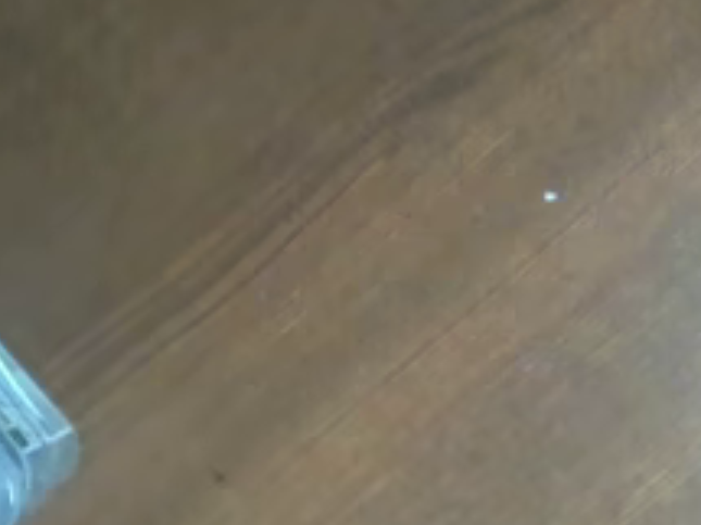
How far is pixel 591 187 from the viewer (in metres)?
0.455

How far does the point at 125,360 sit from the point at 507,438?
0.563 feet

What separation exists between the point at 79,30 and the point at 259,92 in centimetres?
9.1

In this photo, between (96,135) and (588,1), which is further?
(96,135)

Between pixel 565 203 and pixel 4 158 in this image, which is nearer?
pixel 565 203

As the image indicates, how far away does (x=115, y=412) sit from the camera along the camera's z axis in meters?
0.485

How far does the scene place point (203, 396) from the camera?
0.480m

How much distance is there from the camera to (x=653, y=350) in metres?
0.454

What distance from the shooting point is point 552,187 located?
457 mm

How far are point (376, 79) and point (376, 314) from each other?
4.06 inches

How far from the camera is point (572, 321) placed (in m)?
0.458

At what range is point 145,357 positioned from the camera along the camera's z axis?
1.582 ft

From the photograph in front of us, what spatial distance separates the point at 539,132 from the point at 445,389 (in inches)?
4.66

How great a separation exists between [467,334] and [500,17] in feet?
0.455

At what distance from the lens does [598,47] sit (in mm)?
453

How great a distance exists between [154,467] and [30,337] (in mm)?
82

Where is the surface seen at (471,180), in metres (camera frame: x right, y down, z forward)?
(0.053, -0.036, 0.461)

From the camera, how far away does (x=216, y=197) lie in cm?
47.6

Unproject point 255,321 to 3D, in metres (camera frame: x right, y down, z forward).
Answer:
(-0.042, 0.025, 0.475)

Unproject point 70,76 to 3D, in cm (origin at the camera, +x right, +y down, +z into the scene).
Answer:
(-13.0, -8.6, 48.3)
